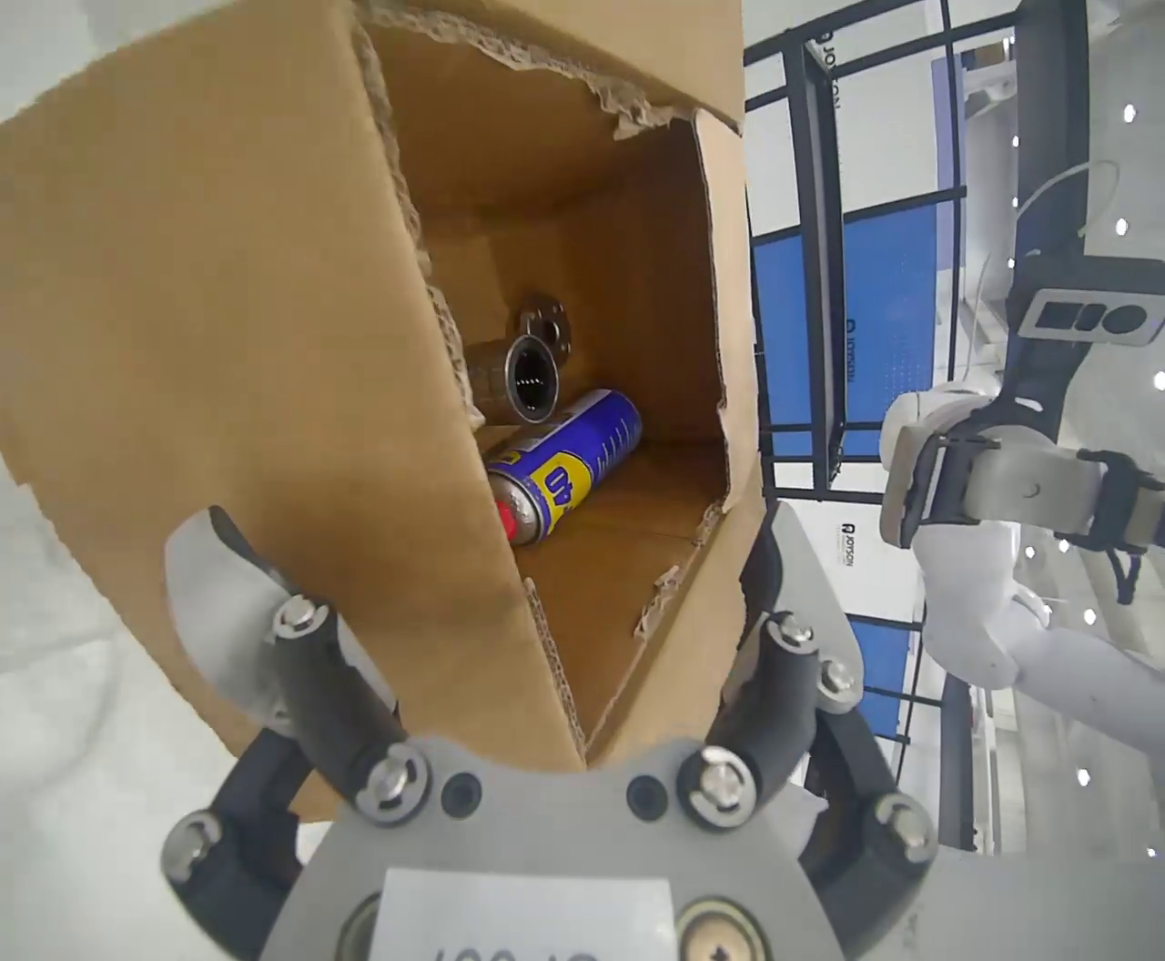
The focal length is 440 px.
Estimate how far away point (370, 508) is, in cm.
11.4
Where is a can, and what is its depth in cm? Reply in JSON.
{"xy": [543, 475], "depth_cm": 28.5}
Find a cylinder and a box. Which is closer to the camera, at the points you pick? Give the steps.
Cylinder: pixel (511, 375), depth ≈ 25.9 cm
Box: pixel (265, 228), depth ≈ 8.9 cm
Compare the depths: 8.9 < 25.9
Answer: box
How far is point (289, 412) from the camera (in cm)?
10.6
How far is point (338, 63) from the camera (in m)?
0.07
